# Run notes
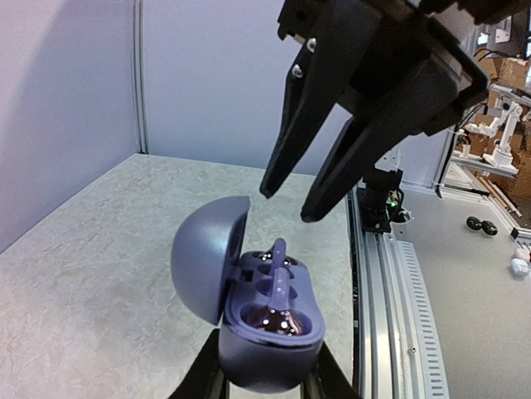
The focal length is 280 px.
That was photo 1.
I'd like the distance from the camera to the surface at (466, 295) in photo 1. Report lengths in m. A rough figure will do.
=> 0.42
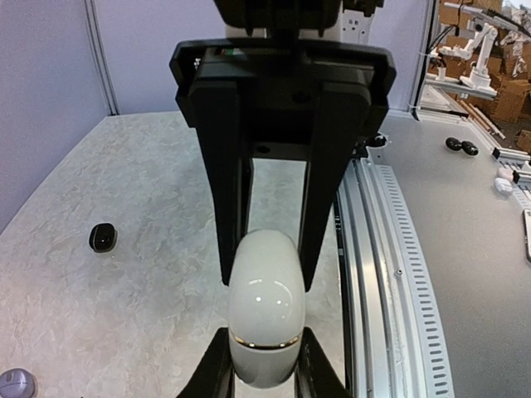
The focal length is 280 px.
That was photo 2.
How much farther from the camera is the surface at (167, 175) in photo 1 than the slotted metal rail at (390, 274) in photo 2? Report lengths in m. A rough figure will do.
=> 0.41
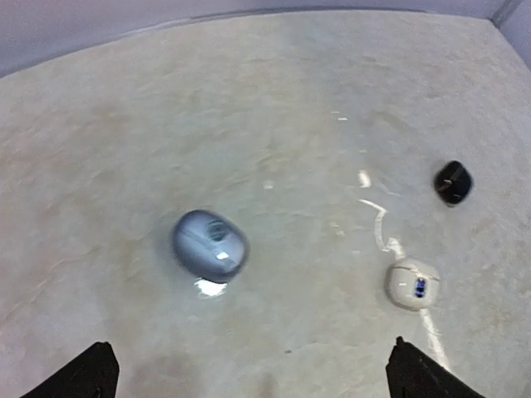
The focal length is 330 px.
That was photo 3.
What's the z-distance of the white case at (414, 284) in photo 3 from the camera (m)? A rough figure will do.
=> 0.30
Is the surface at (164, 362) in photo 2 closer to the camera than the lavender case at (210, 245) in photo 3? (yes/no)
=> No.
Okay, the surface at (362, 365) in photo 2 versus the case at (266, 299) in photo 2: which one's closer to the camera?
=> case at (266, 299) in photo 2
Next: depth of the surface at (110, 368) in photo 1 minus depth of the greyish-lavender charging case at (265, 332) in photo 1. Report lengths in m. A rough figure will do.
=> 0.23
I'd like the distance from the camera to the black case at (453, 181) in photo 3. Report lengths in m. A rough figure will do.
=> 0.33
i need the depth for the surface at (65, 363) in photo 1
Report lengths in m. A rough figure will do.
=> 0.27
